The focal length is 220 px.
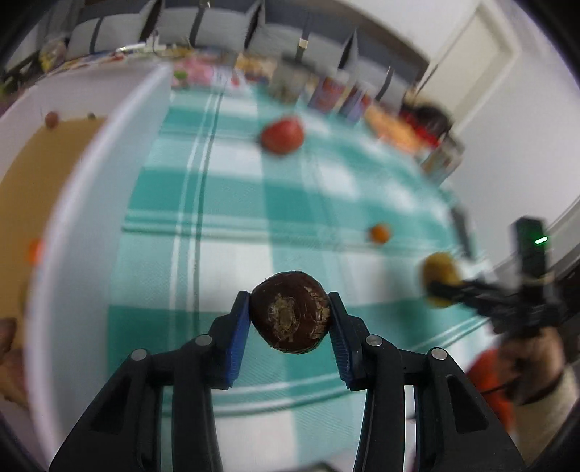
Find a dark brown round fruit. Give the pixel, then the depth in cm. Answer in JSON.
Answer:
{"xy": [290, 316], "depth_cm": 10.3}

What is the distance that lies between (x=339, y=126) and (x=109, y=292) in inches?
22.16

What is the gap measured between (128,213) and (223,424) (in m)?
0.231

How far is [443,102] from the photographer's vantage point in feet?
5.116

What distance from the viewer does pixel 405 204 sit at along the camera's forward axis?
41.9 cm

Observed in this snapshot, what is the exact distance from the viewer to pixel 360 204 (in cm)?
35.4

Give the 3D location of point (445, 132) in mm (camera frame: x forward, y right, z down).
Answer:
(1117, 1078, -737)

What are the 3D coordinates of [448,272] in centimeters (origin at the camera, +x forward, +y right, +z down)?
(20.1, 17.9, 3.5)

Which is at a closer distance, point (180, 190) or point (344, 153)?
point (180, 190)

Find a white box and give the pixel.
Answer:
(73, 203)

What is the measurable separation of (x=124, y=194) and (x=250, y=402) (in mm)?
233

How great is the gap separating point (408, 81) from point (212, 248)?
170.9cm

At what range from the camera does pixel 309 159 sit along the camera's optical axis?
14.45 inches

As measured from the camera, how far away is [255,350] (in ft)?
0.608

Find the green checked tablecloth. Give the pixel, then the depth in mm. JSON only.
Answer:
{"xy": [225, 196], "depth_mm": 262}

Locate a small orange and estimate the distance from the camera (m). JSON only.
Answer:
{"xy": [379, 233], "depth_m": 0.315}

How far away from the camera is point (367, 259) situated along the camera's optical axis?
0.966 ft

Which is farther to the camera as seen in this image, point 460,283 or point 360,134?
point 360,134

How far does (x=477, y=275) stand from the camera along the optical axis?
0.428 meters

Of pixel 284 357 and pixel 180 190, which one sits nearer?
pixel 284 357

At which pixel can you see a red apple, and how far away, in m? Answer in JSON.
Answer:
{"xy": [283, 134], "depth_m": 0.303}

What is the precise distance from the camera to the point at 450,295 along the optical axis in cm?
18.9
